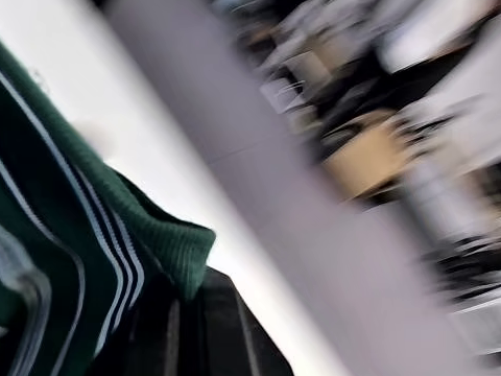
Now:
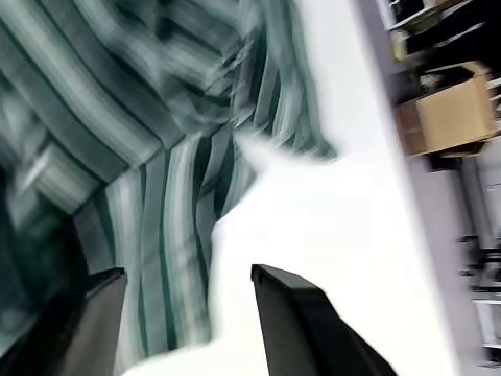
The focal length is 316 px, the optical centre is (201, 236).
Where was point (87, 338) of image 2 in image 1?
on the gripper
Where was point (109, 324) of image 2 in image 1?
on the gripper
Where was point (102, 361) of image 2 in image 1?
on the gripper
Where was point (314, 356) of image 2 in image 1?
on the gripper
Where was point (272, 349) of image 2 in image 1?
on the gripper
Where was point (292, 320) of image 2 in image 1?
on the gripper
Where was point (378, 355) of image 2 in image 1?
on the gripper
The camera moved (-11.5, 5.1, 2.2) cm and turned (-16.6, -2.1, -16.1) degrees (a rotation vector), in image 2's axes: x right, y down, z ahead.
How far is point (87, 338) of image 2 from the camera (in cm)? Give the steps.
Same point in image 1: it moves with the camera, so can't triangulate
Depth by eye ≈ 7.0 cm
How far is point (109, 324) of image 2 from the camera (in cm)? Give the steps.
Same point in image 1: it moves with the camera, so can't triangulate
Depth by eye ≈ 8.5 cm
